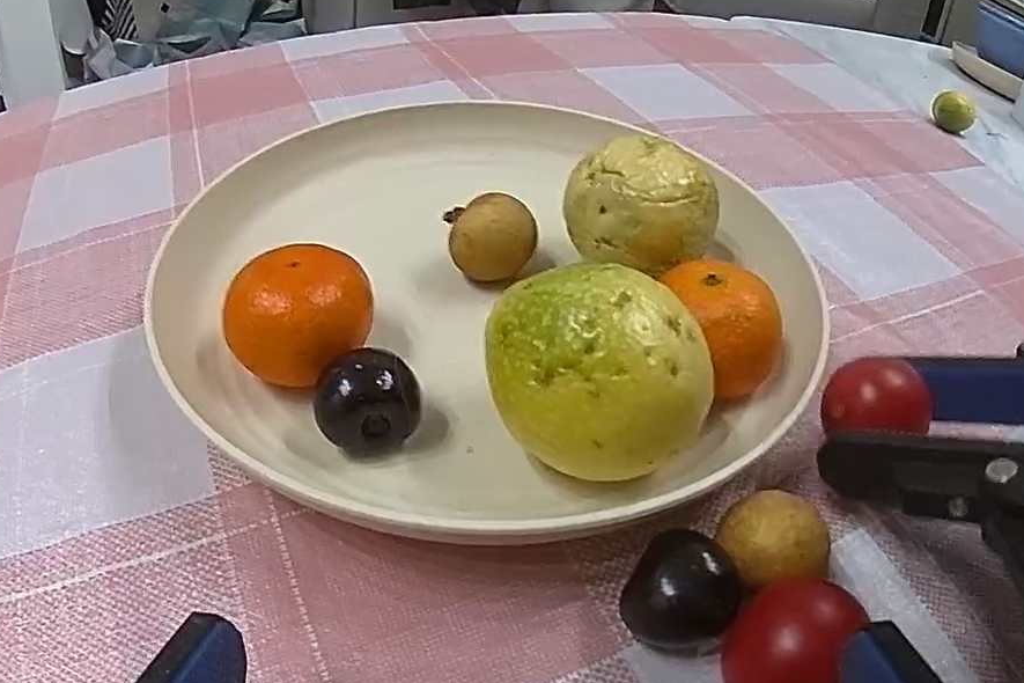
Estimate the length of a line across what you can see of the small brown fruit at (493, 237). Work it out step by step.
Real size ≈ 2.8 cm
Opposite edges: (451, 259), (534, 218)
Apparent size = √((534 − 451)² + (259 − 218)²) = 93 px
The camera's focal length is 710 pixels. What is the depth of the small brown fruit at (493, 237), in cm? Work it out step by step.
Depth = focal length × real size / apparent size = 710 × 2.8 / 93 = 21.4 cm
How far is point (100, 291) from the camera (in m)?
0.210
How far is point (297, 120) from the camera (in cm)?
30.3
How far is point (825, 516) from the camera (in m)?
0.174
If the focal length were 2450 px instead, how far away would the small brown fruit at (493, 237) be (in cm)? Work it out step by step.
Depth = focal length × real size / apparent size = 2450 × 2.8 / 93 = 73.8 cm
